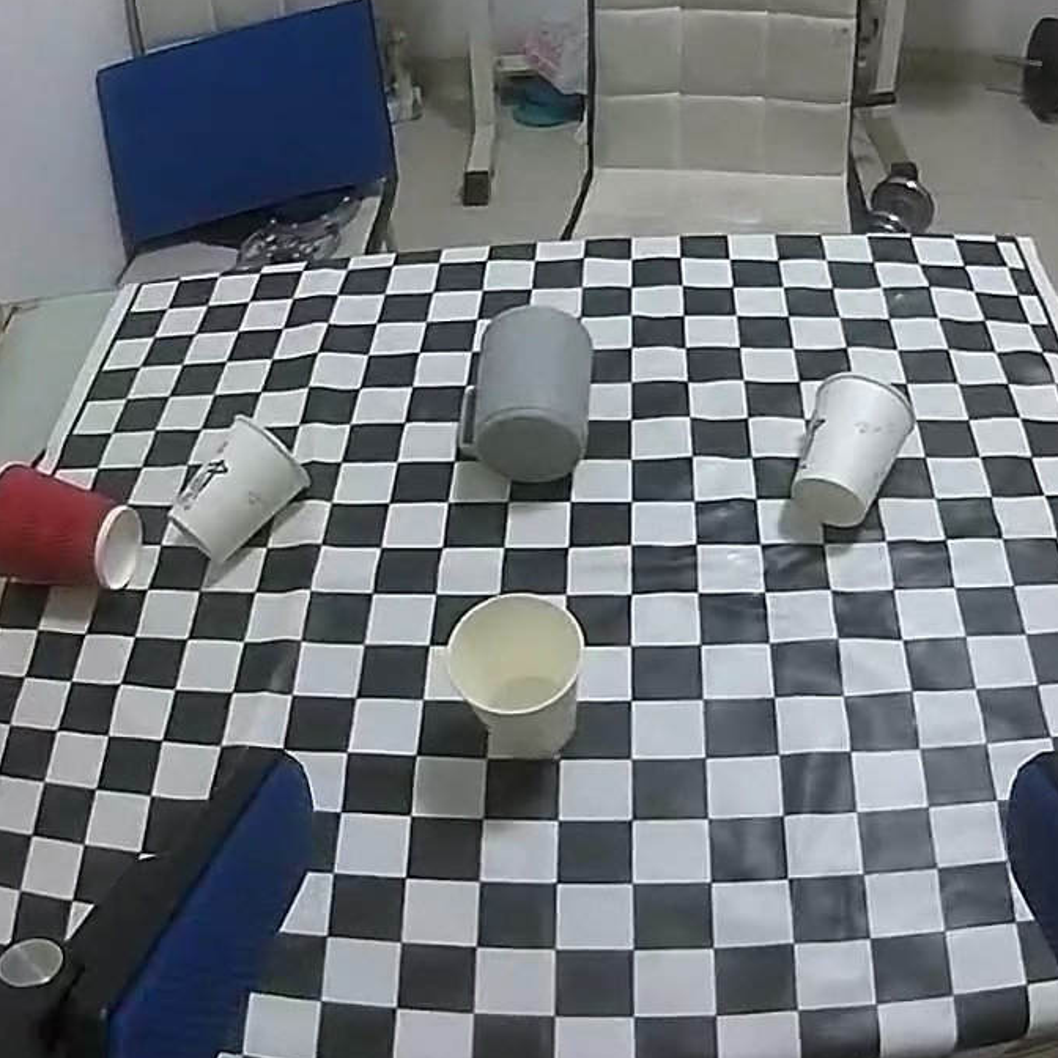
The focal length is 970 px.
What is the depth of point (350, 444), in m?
0.726
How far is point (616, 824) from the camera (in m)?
0.548
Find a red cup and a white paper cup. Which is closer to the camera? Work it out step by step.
Red cup: at (48, 531), depth ~ 59.0 cm
White paper cup: at (510, 652), depth ~ 52.7 cm
Comparison: 52.7 < 59.0
Answer: white paper cup
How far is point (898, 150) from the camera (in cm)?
226.2
